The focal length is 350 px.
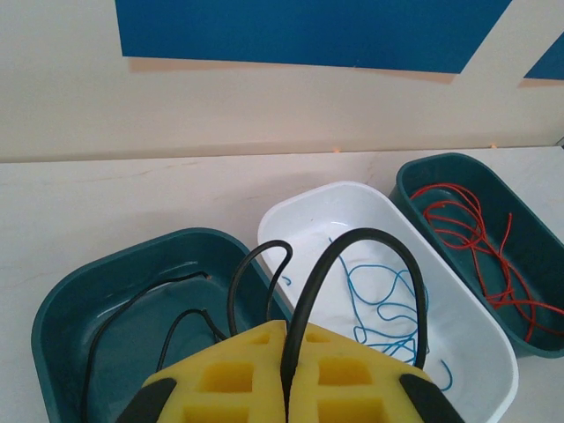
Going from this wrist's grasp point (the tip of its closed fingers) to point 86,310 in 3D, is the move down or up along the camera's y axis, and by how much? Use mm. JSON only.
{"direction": "down", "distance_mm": 45}

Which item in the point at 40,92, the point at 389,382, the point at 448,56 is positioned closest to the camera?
the point at 389,382

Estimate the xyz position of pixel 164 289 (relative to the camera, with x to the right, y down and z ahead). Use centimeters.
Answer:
(-11.0, 7.3, 32.1)

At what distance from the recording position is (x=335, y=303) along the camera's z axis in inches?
14.10

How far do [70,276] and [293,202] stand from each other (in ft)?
0.649

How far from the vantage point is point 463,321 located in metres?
0.336

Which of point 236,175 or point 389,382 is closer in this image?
point 389,382

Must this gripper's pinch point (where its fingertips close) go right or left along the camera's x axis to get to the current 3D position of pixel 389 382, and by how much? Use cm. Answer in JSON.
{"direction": "right", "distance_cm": 1.8}

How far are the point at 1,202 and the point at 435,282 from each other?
441 millimetres

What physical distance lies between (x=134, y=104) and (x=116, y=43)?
2.61 inches

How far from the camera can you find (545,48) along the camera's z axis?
1.538ft

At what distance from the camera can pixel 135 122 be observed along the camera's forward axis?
377mm

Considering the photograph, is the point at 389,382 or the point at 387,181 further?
the point at 387,181

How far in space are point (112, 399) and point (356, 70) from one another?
406mm

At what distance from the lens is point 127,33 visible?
11.86 inches

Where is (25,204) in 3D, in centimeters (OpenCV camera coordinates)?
(-25.8, -0.7, 34.3)

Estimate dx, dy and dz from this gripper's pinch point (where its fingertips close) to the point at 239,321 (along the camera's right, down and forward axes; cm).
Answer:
(-4.2, 6.7, 22.8)

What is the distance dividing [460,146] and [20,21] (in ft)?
2.042

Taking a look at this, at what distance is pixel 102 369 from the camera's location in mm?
273

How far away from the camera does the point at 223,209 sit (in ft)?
1.302

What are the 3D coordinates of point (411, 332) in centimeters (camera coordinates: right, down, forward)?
(13.3, 12.6, 35.7)

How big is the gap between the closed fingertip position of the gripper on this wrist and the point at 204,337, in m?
0.237

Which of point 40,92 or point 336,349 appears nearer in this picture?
point 336,349

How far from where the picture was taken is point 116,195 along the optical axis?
374 millimetres

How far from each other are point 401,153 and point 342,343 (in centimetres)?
50.8

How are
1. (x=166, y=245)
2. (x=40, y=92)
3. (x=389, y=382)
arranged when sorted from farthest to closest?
(x=40, y=92) > (x=166, y=245) > (x=389, y=382)

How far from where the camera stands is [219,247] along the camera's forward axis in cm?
30.8
